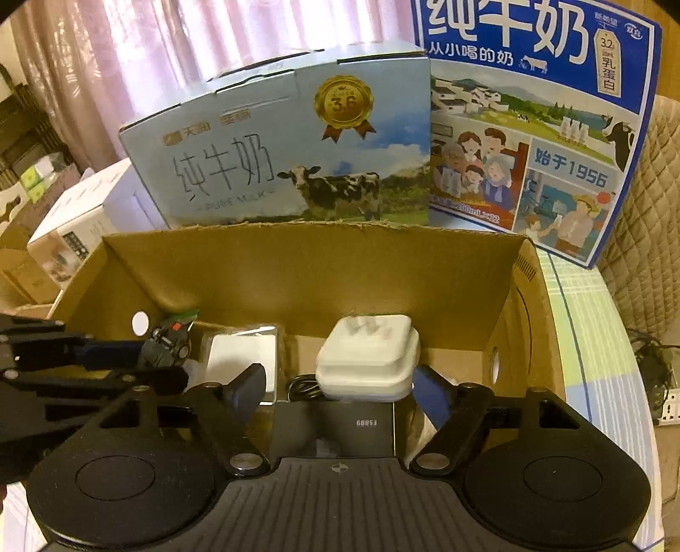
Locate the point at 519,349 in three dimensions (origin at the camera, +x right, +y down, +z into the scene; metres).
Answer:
(0.088, 0.027, 0.137)

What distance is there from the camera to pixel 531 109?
202 millimetres

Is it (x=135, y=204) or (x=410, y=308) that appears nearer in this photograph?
(x=410, y=308)

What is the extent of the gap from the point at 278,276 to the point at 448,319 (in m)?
0.122

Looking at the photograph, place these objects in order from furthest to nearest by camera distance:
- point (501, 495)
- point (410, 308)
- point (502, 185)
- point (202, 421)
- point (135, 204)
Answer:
1. point (135, 204)
2. point (502, 185)
3. point (410, 308)
4. point (202, 421)
5. point (501, 495)

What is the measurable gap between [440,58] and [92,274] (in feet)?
1.185

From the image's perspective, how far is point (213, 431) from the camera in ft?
0.221

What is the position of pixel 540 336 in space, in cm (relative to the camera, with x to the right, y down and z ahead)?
(8.7, 1.8, 11.8)

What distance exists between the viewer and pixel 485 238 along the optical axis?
0.498ft

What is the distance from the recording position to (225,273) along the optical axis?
22.8cm

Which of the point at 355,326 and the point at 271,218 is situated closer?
the point at 355,326

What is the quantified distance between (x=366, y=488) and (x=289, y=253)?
162mm

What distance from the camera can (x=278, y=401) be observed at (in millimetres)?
200

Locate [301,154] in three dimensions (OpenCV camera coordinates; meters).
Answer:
(-0.032, -0.117, 0.247)

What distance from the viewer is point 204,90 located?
20.5 cm

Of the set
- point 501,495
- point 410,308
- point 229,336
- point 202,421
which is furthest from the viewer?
point 229,336

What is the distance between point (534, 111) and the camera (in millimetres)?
202

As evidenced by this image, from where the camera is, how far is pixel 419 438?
18.2 cm

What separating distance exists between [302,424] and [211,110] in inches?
9.48

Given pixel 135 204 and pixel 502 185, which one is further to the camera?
pixel 135 204

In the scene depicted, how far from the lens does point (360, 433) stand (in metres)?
0.178

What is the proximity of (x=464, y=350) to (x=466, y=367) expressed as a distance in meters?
0.015

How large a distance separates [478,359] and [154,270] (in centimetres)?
28.5
